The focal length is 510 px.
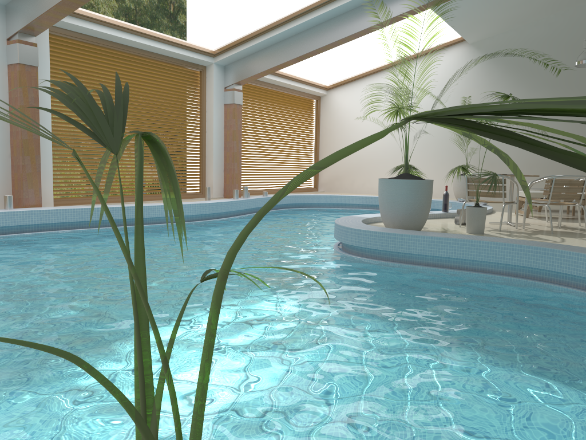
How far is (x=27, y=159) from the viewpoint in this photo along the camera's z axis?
25.2 feet

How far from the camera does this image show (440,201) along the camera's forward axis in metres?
11.6

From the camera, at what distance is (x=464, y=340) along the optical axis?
10.0 feet

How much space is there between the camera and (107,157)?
0.60 meters

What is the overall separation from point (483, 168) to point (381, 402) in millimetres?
12525

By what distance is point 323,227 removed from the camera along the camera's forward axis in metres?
8.79

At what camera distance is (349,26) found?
10017 mm

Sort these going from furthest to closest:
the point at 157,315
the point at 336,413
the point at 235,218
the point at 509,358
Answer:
the point at 235,218
the point at 157,315
the point at 509,358
the point at 336,413

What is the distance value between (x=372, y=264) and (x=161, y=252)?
7.98ft

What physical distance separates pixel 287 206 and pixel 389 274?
304 inches

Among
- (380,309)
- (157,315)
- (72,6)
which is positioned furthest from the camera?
(72,6)

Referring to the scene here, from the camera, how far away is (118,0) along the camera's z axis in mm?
19637

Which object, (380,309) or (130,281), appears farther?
(380,309)

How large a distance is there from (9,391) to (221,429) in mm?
1022

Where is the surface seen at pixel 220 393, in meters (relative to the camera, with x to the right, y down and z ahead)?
(-0.32, 0.78, 2.27)

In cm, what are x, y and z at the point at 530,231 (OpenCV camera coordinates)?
(306, 15, 654)

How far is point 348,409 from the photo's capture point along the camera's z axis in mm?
2146

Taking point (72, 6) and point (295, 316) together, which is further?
point (72, 6)

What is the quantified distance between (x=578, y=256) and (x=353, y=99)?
11793 millimetres

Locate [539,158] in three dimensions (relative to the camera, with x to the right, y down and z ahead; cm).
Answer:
(625, -155, 1288)

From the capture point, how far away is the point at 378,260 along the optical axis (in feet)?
18.5

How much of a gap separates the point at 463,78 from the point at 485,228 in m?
8.25

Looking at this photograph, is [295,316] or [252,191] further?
[252,191]
